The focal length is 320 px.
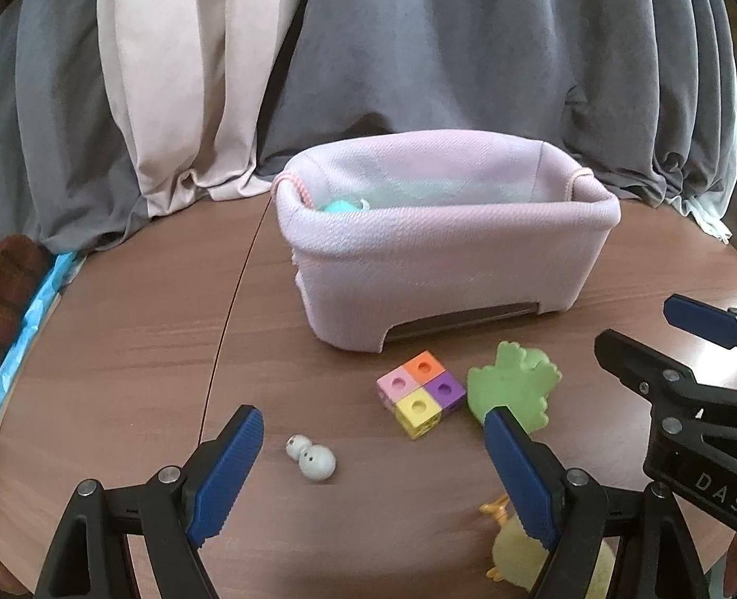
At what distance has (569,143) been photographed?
1.573 feet

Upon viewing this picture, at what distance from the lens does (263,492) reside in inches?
6.30

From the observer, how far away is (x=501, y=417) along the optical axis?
0.099m

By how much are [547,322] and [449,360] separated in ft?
0.318

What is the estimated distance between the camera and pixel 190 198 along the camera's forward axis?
465mm

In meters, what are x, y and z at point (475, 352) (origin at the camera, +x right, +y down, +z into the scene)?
(0.078, 0.038, 0.225)

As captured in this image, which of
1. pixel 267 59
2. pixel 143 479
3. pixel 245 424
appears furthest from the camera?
pixel 267 59

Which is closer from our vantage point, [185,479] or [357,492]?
[185,479]

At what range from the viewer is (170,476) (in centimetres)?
6.5

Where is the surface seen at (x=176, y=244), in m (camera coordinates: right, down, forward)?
(-0.266, -0.080, 0.387)

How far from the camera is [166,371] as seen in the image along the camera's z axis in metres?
0.231

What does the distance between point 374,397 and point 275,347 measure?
3.52 inches

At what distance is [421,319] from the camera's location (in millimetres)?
220

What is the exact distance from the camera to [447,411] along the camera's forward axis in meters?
0.183

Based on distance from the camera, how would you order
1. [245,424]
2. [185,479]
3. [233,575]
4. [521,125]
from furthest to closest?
1. [521,125]
2. [233,575]
3. [245,424]
4. [185,479]

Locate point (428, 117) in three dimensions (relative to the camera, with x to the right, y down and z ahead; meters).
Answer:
(0.095, -0.296, 0.457)

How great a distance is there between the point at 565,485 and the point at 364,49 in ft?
1.529

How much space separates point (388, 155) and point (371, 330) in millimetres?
147

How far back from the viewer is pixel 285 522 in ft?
0.480

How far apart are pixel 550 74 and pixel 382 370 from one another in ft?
1.647

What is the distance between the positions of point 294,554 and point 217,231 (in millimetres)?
387

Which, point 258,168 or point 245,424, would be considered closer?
point 245,424
